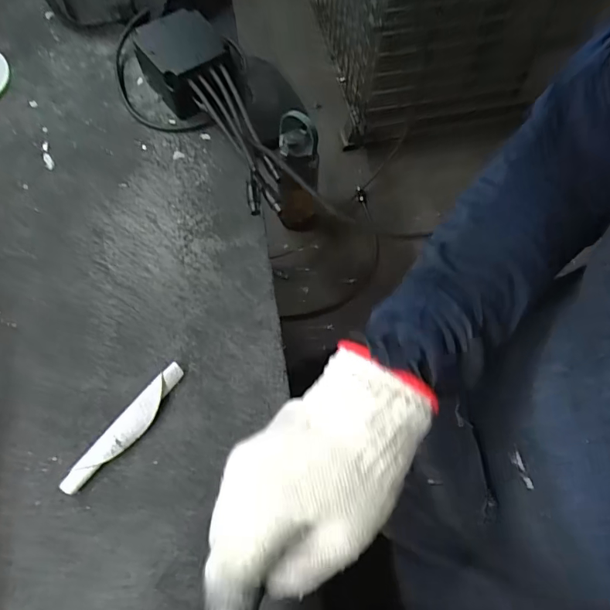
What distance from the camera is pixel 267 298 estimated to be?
1.323 feet

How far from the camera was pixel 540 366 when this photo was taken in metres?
0.29

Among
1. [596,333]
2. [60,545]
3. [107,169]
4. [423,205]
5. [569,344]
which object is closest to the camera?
[596,333]

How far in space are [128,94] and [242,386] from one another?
0.36 metres

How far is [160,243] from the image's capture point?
432 millimetres

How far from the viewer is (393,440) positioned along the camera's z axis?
0.23 meters

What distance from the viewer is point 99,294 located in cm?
40.4

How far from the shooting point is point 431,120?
163.0 cm

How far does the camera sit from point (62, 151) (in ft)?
1.58

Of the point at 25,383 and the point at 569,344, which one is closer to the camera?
the point at 569,344

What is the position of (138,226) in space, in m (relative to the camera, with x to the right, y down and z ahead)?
(-0.156, -0.070, 0.441)

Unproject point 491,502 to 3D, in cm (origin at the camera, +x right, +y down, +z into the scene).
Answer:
(13.9, 14.8, 32.4)

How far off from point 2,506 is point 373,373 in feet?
0.96

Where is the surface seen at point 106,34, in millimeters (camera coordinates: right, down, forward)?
(-224, -301, 556)

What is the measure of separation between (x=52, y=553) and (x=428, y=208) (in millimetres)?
1482

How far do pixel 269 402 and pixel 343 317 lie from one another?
976 millimetres

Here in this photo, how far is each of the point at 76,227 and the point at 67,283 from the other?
0.06 metres

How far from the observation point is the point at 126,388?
366mm

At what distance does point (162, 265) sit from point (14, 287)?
12.7 cm

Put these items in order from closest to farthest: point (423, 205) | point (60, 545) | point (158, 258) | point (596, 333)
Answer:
point (596, 333)
point (60, 545)
point (158, 258)
point (423, 205)

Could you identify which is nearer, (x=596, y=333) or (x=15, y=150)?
(x=596, y=333)

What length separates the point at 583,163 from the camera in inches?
10.42

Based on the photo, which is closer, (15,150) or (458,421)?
(458,421)
